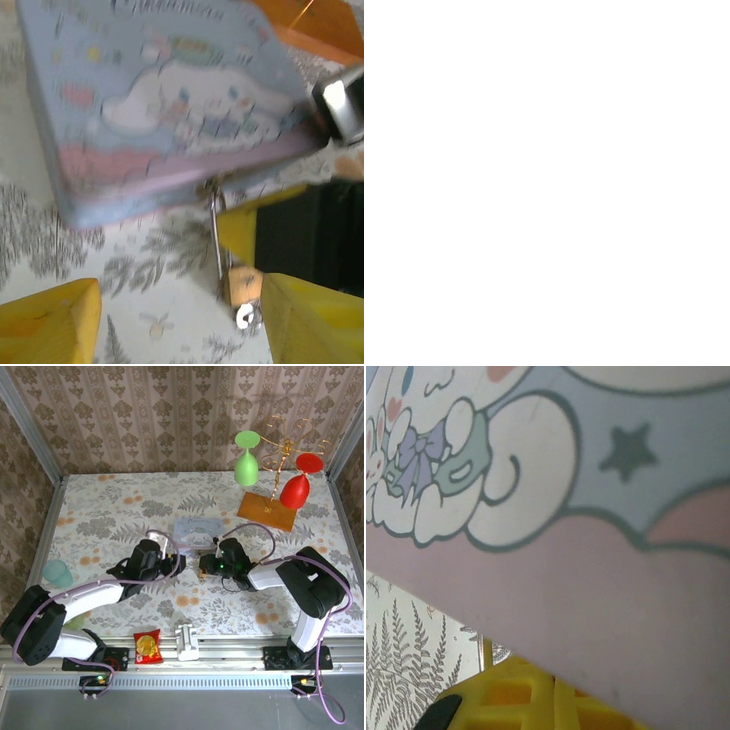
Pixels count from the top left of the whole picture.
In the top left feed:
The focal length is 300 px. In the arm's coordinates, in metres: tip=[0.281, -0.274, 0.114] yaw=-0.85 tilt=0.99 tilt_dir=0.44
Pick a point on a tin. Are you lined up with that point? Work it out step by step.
Tin: at (158, 114)
Going straight down, the gripper lands at: (116, 312)
Offset right in the image ≈ -0.003 m
Offset up in the image ≈ 0.087 m
Image right, in the arm's axes = (cos(yaw), sin(yaw)) = (cos(-0.85), sin(-0.85)) = (0.660, -0.751)
Image up, in the arm's axes = (-sin(yaw), cos(yaw)) = (0.751, 0.660)
Move = offset right × image right + offset up × image up = -0.003 × (0.660, -0.751) + 0.087 × (0.751, 0.660) = (0.063, 0.060) m
Goal = tip + move = (0.281, -0.274) + (0.063, 0.060) = (0.344, -0.214) m
Length of the move = √(0.063² + 0.060²) = 0.087 m
Lined up (within 0.02 m)? 0.087 ≥ 0.02, so no
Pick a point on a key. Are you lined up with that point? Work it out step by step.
Key: at (245, 315)
Going straight down, the gripper lands at: (116, 312)
Offset right in the image ≈ 0.089 m
Offset up in the image ≈ -0.001 m
Image right, in the arm's axes = (cos(yaw), sin(yaw)) = (cos(-0.85), sin(-0.85)) = (0.660, -0.751)
Image up, in the arm's axes = (-sin(yaw), cos(yaw)) = (0.751, 0.660)
Move = offset right × image right + offset up × image up = 0.089 × (0.660, -0.751) + (-0.001) × (0.751, 0.660) = (0.058, -0.067) m
Goal = tip + move = (0.281, -0.274) + (0.058, -0.067) = (0.339, -0.341) m
Length of the move = √(0.058² + (-0.067)²) = 0.089 m
Lined up (within 0.02 m)? 0.089 ≥ 0.02, so no
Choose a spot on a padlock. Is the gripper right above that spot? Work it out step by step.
Padlock: at (243, 284)
Going straight down, the gripper lands at: (116, 312)
Offset right in the image ≈ 0.079 m
Offset up in the image ≈ 0.017 m
Image right, in the arm's axes = (cos(yaw), sin(yaw)) = (cos(-0.85), sin(-0.85)) = (0.660, -0.751)
Image up, in the arm's axes = (-sin(yaw), cos(yaw)) = (0.751, 0.660)
Move = offset right × image right + offset up × image up = 0.079 × (0.660, -0.751) + 0.017 × (0.751, 0.660) = (0.065, -0.048) m
Goal = tip + move = (0.281, -0.274) + (0.065, -0.048) = (0.346, -0.322) m
Length of the move = √(0.065² + (-0.048)²) = 0.081 m
Lined up (within 0.02 m)? 0.081 ≥ 0.02, so no
